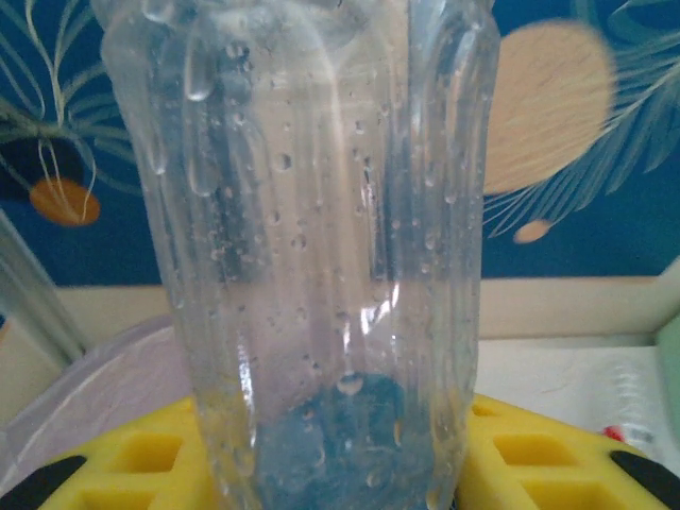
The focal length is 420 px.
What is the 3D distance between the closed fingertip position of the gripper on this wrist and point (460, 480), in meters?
0.038

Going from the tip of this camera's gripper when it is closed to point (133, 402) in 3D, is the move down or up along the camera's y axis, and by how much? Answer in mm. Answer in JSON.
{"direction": "down", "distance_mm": 66}

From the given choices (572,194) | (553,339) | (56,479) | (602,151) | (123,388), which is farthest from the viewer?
(553,339)

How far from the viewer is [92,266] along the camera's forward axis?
0.468 metres

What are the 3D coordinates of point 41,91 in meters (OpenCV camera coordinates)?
(-0.231, -0.126, 0.319)

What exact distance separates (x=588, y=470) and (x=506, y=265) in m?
0.504

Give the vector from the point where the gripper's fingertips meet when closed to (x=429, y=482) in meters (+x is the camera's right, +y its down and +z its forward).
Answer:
(0.011, -0.003, -0.035)

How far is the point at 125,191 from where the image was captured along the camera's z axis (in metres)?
0.396

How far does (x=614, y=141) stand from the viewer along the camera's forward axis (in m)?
0.402

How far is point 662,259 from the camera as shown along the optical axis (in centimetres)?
54.9

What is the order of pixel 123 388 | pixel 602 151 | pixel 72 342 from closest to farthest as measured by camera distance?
pixel 123 388
pixel 602 151
pixel 72 342

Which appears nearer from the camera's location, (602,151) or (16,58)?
(16,58)

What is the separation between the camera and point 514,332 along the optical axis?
2.155 feet

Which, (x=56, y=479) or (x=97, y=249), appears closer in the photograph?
(x=56, y=479)

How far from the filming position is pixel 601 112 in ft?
1.234

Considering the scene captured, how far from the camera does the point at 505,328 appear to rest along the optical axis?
64.7 centimetres

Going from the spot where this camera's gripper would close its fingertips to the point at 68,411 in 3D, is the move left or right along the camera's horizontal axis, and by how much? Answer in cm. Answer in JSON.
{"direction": "left", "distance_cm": 16.1}

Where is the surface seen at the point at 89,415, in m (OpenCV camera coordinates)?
(-0.156, 0.100, 0.256)

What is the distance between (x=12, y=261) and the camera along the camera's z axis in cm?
43.0

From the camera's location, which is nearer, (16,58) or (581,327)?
(16,58)

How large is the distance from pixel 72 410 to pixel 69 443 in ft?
0.069

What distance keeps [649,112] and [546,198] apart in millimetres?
116

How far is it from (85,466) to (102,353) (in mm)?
229

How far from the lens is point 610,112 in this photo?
1.237 ft

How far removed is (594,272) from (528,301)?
0.092 meters

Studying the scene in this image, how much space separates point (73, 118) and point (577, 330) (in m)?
0.724

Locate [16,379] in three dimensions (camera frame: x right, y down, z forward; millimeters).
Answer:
(-365, 141, 466)
